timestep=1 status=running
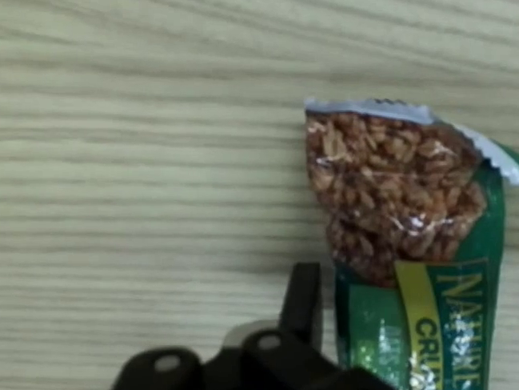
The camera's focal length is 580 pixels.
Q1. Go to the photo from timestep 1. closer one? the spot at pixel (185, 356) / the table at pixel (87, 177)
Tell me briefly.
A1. It looks like the spot at pixel (185, 356) is nearer.

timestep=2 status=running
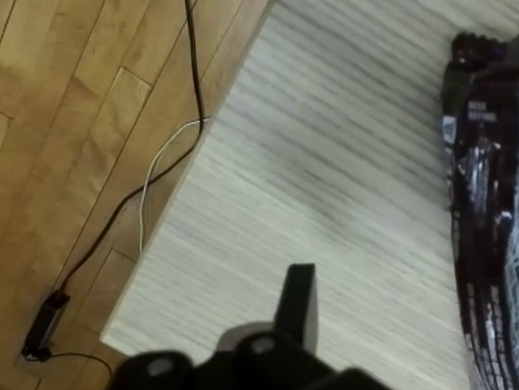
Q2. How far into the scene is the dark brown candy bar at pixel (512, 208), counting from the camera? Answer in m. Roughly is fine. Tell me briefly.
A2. The dark brown candy bar at pixel (512, 208) sits about 0.14 metres away.

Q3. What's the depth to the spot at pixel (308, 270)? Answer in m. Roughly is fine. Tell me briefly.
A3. That's 0.15 metres.

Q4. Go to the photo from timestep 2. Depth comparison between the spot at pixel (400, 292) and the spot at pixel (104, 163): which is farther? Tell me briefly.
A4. The spot at pixel (104, 163) is the farther one.

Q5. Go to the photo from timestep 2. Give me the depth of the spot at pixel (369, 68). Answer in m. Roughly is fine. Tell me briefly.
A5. Close to 0.16 metres.

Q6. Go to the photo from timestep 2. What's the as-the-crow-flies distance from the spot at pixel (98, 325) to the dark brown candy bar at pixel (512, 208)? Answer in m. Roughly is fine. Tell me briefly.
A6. That's roughly 1.14 metres.

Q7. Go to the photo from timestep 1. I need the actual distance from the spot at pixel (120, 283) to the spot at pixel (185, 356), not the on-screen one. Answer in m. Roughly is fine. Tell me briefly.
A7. Just about 0.07 metres.

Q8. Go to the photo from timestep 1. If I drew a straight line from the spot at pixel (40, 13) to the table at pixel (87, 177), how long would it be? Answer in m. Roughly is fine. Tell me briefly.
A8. About 0.04 metres, straight-line.

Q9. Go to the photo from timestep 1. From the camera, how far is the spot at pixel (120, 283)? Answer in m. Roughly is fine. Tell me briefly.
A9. Its depth is about 0.18 metres.

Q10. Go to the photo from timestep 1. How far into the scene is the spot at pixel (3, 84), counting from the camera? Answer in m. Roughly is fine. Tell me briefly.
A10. It's roughly 0.17 metres from the lens.

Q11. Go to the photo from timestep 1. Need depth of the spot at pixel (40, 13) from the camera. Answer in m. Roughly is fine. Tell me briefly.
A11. 0.16 metres, roughly.

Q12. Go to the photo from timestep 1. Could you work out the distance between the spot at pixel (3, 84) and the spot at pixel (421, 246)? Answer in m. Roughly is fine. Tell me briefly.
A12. roughly 0.12 metres

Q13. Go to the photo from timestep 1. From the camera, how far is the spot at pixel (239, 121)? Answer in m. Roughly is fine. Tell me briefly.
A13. I'd say 0.16 metres.

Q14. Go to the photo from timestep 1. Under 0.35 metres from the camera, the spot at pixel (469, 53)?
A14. yes

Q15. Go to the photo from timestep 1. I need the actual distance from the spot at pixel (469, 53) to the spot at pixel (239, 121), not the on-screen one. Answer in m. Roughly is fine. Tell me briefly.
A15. Straight line: 0.06 metres.

